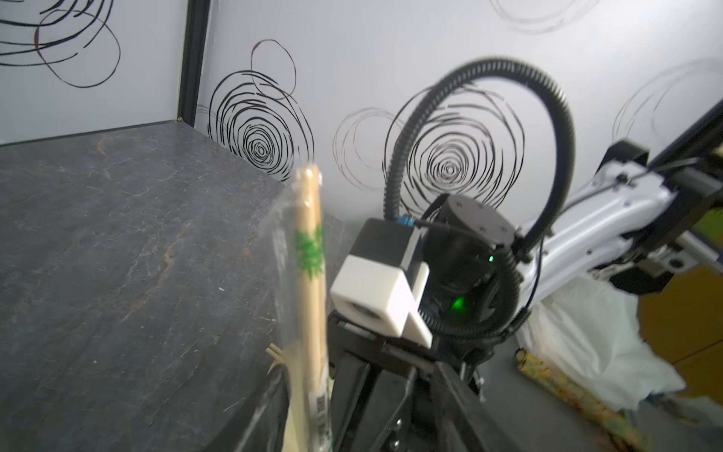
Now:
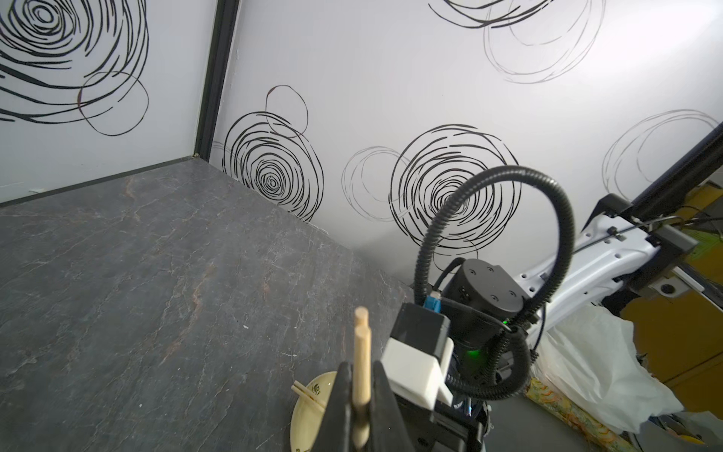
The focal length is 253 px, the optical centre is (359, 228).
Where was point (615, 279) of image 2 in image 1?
[623, 236]
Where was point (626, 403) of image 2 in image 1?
[625, 379]
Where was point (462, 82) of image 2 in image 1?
[462, 32]
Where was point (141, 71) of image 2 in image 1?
[108, 14]
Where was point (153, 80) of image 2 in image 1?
[124, 26]
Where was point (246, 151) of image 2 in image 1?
[232, 115]
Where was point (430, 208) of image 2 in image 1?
[426, 176]
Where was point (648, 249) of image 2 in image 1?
[662, 197]
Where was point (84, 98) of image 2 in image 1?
[42, 39]
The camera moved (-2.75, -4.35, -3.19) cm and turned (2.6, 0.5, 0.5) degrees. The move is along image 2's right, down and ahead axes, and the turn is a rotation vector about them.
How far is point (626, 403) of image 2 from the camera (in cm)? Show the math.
Same point in image 1: (625, 379)
Lens distortion: small, but non-square pixels can throw off triangulation
Depth: about 56.4 cm
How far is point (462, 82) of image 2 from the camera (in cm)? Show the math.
Same point in image 1: (462, 32)
Lens distortion: small, but non-square pixels can throw off triangulation
Depth: about 54.0 cm
